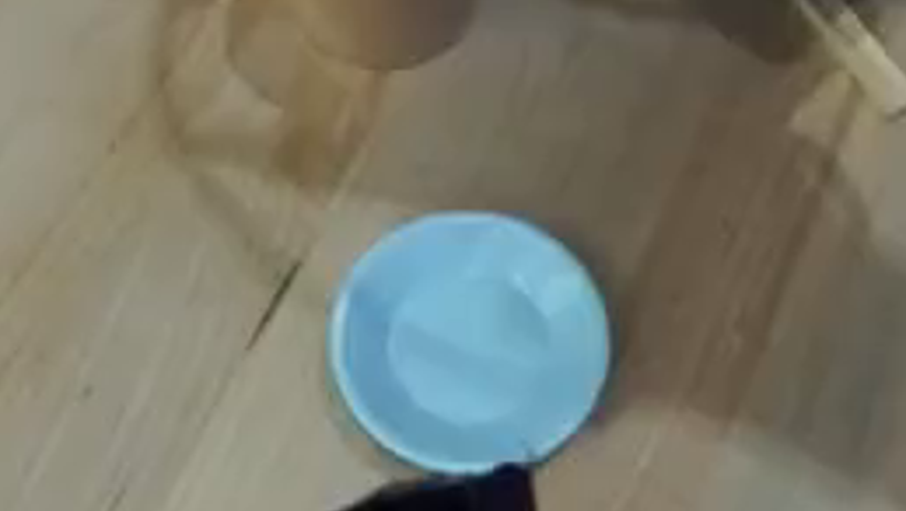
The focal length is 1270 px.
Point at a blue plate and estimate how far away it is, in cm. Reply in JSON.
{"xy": [466, 316], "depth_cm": 37.2}
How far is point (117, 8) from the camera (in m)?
0.395
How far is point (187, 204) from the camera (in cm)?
37.7
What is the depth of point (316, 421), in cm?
36.1
